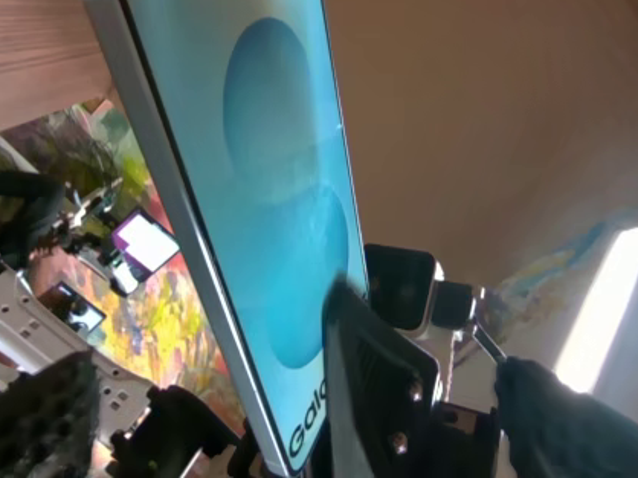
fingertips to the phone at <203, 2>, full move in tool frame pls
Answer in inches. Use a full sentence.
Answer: The gripper-frame move from the fingertips to the phone at <203, 2> is 0.7 inches to the left, 2.6 inches up and 1.0 inches forward.
